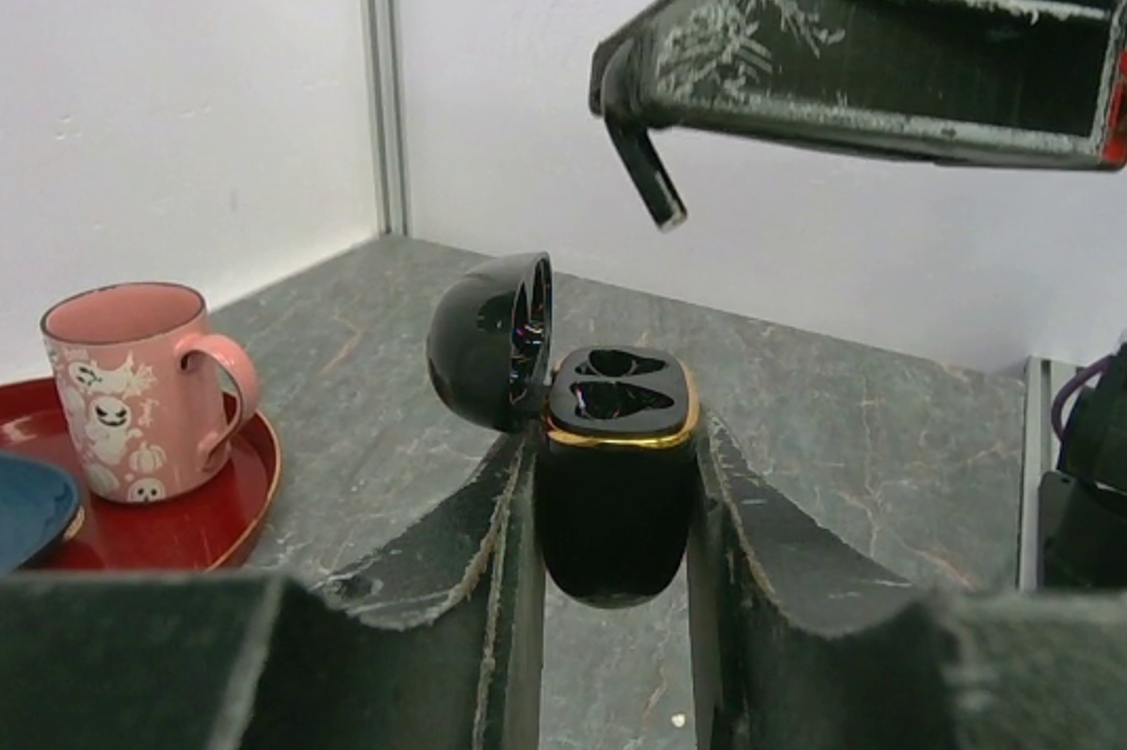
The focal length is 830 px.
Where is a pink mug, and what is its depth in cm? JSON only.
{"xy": [131, 350], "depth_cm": 46.5}
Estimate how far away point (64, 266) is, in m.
0.666
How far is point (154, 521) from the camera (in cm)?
49.8
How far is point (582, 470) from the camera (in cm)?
11.6
